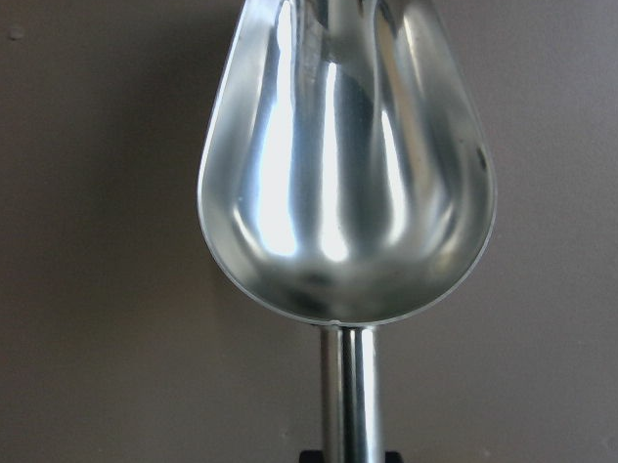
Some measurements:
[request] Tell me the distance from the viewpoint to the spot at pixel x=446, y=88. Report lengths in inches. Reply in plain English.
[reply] That's 6.4 in.
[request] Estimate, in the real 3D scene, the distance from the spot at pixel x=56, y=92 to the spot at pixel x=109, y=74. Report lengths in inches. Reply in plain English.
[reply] Approximately 1.0 in.
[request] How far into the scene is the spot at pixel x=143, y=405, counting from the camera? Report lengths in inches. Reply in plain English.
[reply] It's roughly 9.2 in from the lens.
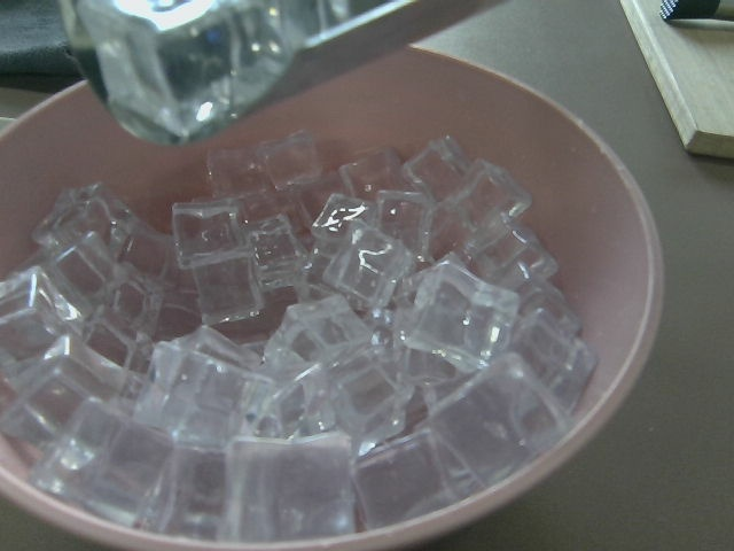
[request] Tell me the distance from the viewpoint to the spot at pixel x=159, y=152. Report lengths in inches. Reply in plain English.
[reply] That's 8.3 in.
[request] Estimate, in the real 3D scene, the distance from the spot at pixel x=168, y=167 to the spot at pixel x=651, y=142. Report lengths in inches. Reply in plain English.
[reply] Approximately 11.9 in.
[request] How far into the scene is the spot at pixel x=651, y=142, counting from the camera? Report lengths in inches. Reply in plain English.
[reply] It's roughly 13.8 in from the lens.
